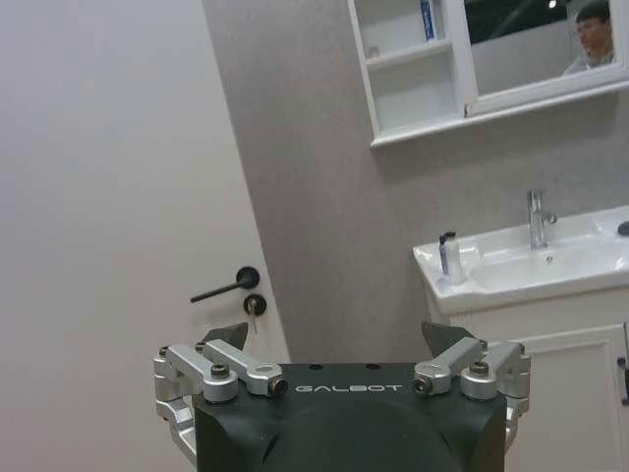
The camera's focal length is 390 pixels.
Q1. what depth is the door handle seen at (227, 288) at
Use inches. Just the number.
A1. 32.3

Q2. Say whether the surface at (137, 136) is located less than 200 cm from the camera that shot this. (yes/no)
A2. yes

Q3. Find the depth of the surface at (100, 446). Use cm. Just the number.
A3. 88.8

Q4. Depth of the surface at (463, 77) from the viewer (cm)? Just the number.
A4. 109.8

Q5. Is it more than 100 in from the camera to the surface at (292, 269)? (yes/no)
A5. no

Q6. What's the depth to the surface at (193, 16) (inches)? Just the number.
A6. 29.8

